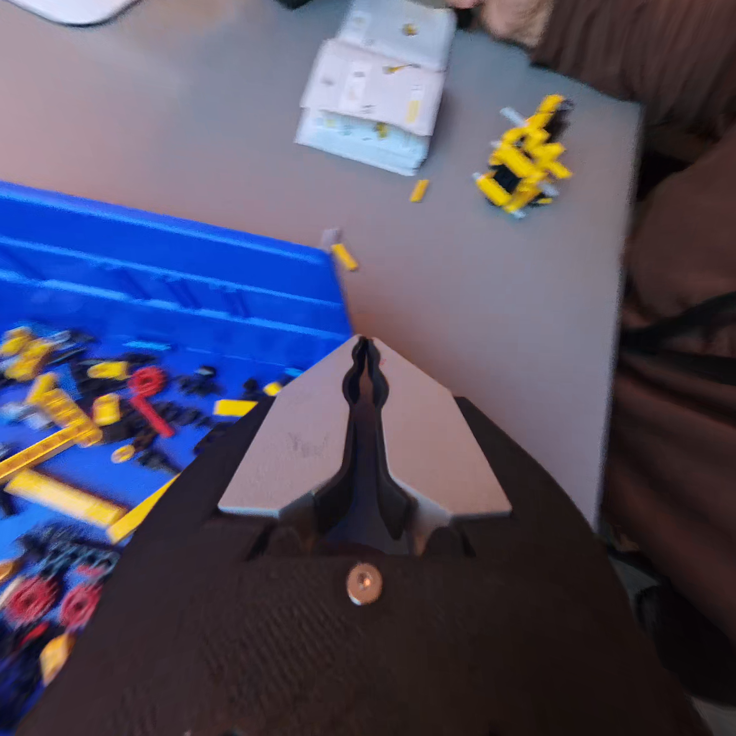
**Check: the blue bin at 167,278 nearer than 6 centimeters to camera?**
no

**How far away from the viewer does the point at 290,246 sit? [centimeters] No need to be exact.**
~11 centimeters

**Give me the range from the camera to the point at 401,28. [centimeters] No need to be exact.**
~31 centimeters

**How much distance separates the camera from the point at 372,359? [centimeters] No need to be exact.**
~12 centimeters

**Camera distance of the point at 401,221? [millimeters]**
~248 millimeters

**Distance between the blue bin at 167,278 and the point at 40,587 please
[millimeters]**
~153 millimeters

